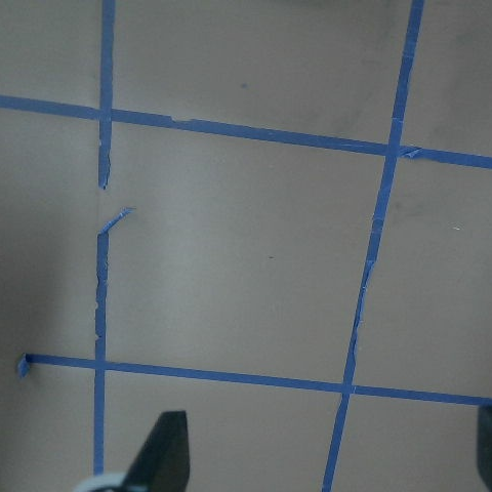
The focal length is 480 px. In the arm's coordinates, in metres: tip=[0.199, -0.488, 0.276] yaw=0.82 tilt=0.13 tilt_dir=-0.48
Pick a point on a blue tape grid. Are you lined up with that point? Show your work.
Blue tape grid: pixel (106, 113)
Spot straight below the gripper: (298, 242)
Error right in the image ≈ -0.156 m
Error up in the image ≈ 0.116 m
Image right, in the arm's axes = (cos(yaw), sin(yaw)) = (cos(0.82), sin(0.82)) = (0.682, 0.731)
Image up, in the arm's axes = (-sin(yaw), cos(yaw)) = (-0.731, 0.682)
Move = error right · image right + error up · image up = -0.156 · (0.682, 0.731) + 0.116 · (-0.731, 0.682) = (-0.191, -0.035) m
Target = tip + move = (0.199, -0.488) + (-0.191, -0.035) = (0.008, -0.523) m
Distance to move = √((-0.191)² + (-0.035)²) = 0.194 m
Lined up (within 0.02 m)? 0.194 ≥ 0.02, so no
